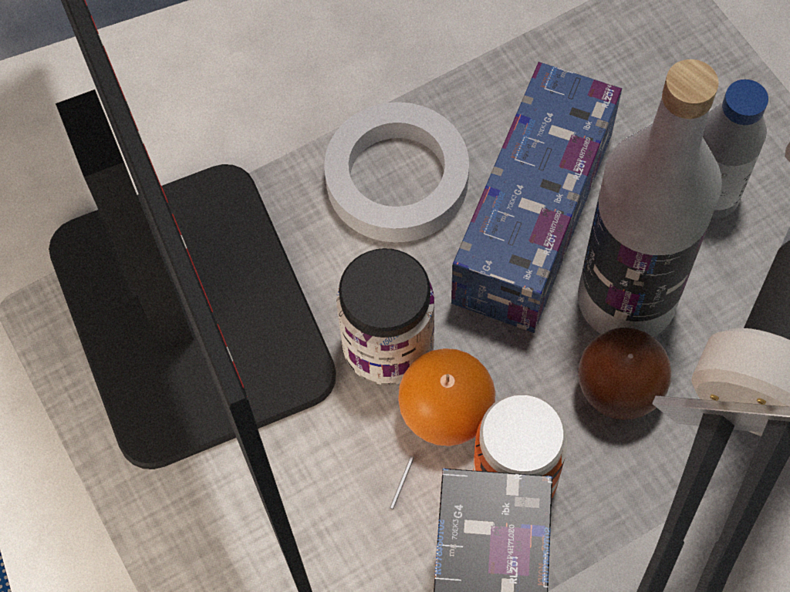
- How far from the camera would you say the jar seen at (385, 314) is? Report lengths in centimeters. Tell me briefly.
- Maybe 98.3 cm.
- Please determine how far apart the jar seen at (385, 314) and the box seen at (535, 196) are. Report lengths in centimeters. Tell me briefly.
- About 15.7 cm apart.
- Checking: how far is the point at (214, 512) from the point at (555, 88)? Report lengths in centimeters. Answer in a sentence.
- The distance is about 40.9 cm.
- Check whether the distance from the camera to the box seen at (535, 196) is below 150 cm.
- Yes
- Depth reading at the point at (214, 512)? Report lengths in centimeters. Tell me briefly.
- Estimated at 103.5 cm.
